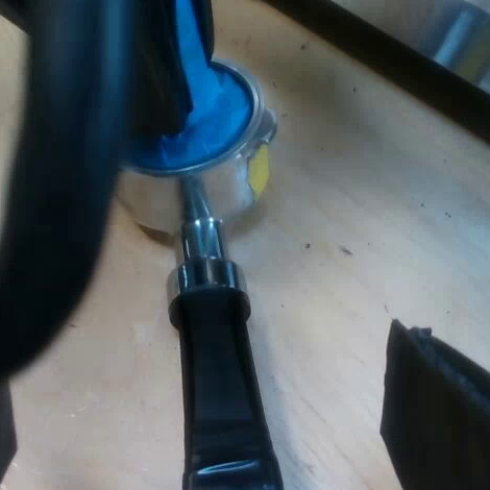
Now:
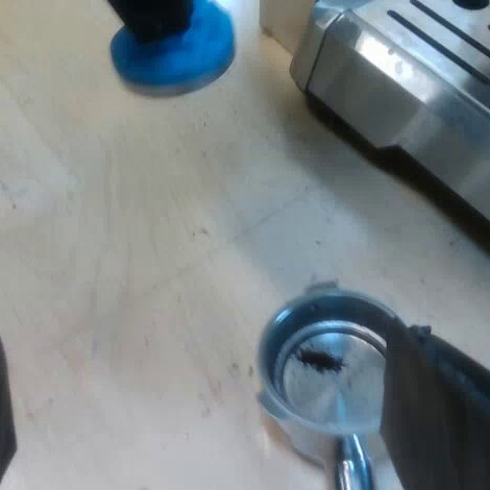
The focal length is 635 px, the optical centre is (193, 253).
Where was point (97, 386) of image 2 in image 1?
out of view
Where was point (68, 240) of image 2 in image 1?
out of view
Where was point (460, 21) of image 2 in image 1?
out of view
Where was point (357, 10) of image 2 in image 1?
out of view
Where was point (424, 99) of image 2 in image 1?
out of view
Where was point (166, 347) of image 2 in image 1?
out of view
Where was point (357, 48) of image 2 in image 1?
out of view
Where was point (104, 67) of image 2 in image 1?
out of view
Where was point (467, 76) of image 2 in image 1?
out of view
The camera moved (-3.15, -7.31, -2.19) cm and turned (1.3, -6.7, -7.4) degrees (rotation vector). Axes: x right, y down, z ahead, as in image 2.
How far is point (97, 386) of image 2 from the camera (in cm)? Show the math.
Match in image 1: out of view, so can't triangulate
Depth by eye: about 27.2 cm
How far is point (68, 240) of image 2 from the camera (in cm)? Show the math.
Match in image 1: out of view, so can't triangulate
Depth by eye: about 31.8 cm
